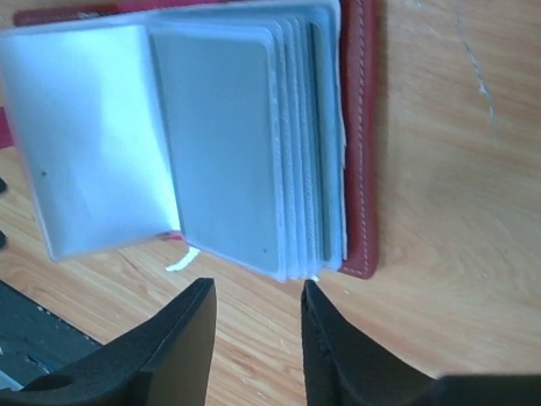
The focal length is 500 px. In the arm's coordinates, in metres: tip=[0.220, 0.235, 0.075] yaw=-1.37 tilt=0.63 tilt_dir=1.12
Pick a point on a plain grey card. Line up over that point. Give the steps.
Plain grey card: pixel (215, 60)
Spot straight below the gripper: (316, 231)
Gap right in the image ≈ -0.037 m
Gap up in the image ≈ 0.058 m
Image right, in the arm's axes = (cos(yaw), sin(yaw)) = (cos(-1.37), sin(-1.37)) = (0.199, -0.980)
Image up, in the arm's axes = (-sin(yaw), cos(yaw)) = (0.980, 0.199)
Move = gap right × image right + gap up × image up = -0.037 × (0.199, -0.980) + 0.058 × (0.980, 0.199) = (0.049, 0.048) m
Target = tip + move = (0.220, 0.235) + (0.049, 0.048) = (0.269, 0.283) m
Length of the move = √(0.049² + 0.048²) = 0.069 m
Lined up already (within 0.02 m)? 0.069 ≥ 0.02, so no
